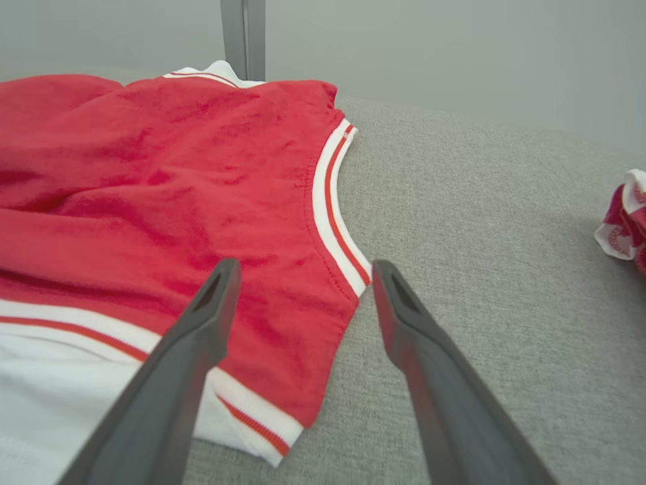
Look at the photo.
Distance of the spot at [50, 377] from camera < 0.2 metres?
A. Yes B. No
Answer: A
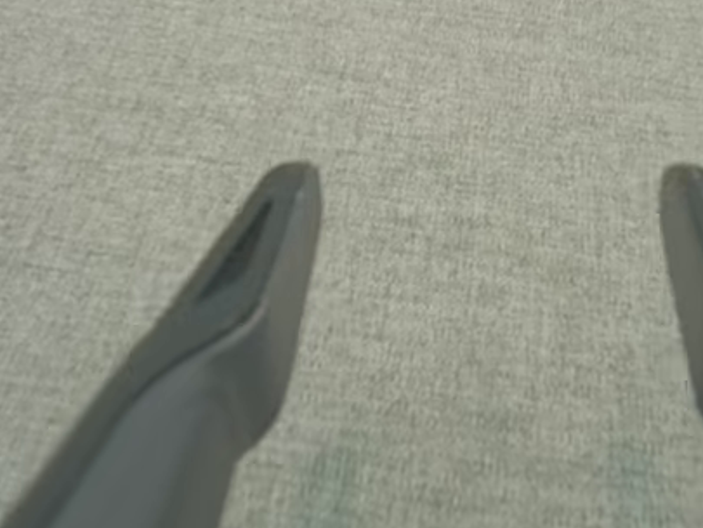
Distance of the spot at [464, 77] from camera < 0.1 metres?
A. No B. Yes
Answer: A
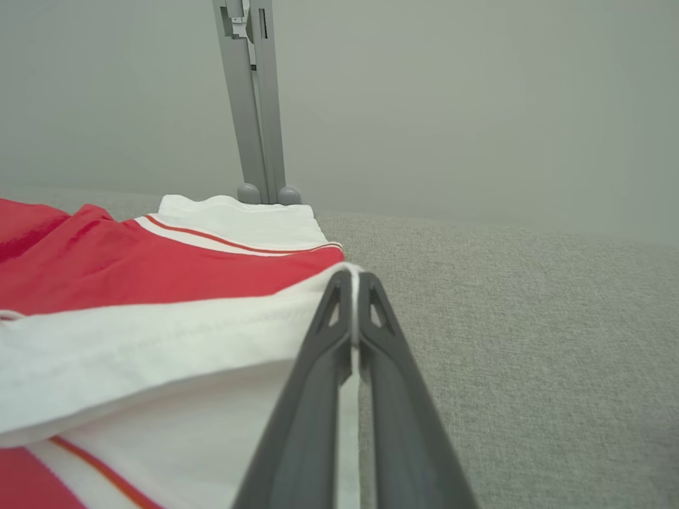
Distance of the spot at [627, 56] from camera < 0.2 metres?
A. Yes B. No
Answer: B
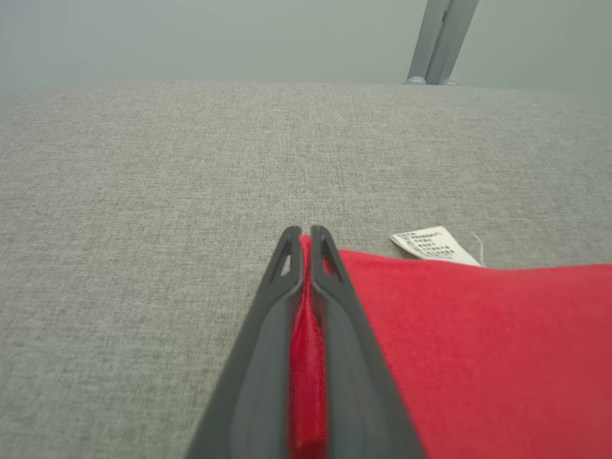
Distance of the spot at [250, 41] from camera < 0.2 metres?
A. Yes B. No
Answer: B
